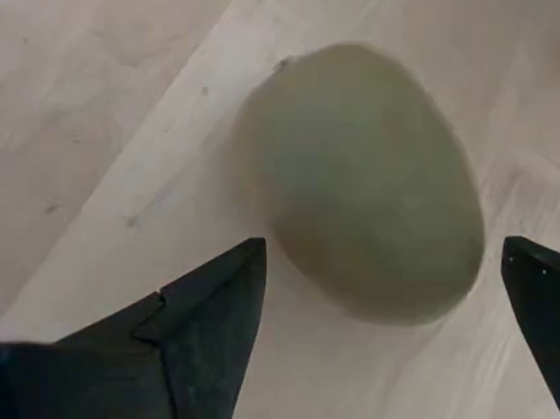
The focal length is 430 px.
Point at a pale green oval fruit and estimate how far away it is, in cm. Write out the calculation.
Position in the image: (358, 166)
Opposite edges: (300, 57), (430, 317)
Span in pixels = √((430 − 300)² + (317 − 57)²) = 291 px
Physical span ≈ 9.2 cm
Depth = focal length × physical span ÷ span in pixels = 430 × 9.2 ÷ 291 = 13.6 cm
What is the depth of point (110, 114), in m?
0.111
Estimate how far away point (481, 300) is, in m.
0.149
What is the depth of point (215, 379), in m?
0.075
